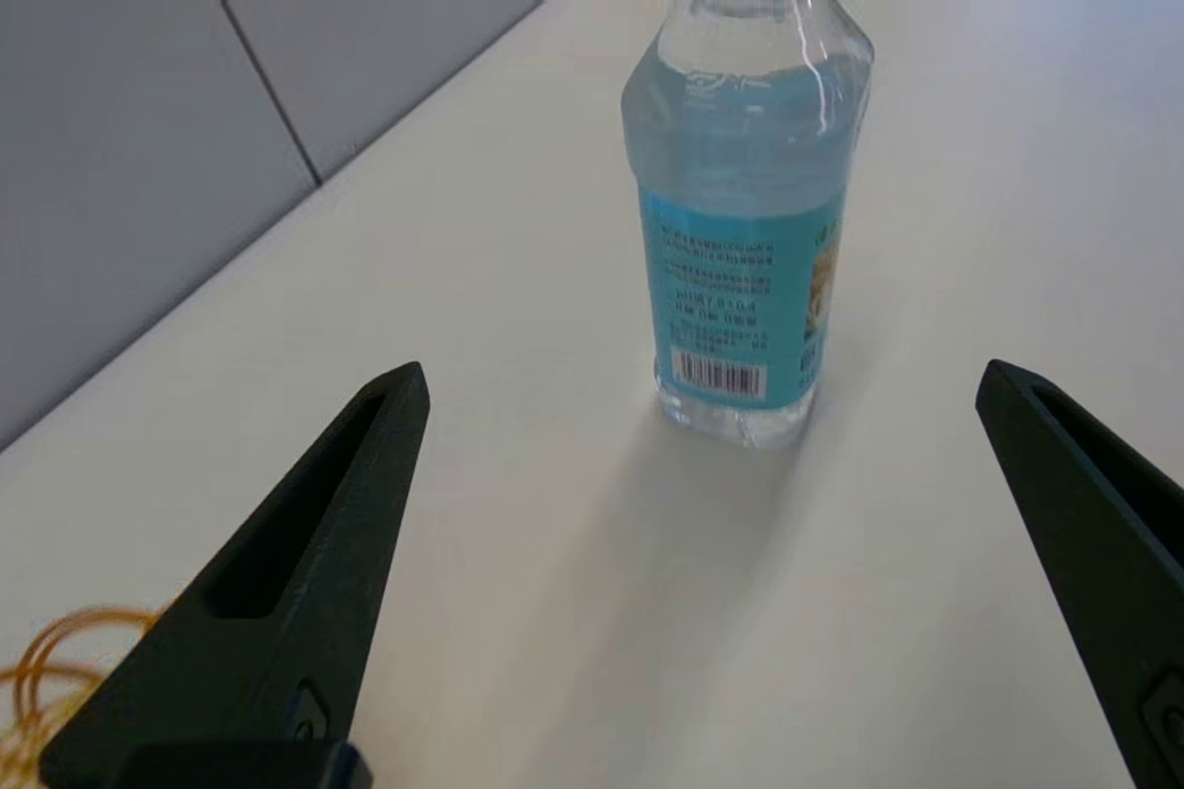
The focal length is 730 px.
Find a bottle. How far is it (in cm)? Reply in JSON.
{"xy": [744, 98], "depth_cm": 16.4}
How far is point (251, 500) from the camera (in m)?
0.27
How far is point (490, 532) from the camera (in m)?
0.25
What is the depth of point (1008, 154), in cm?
35.1
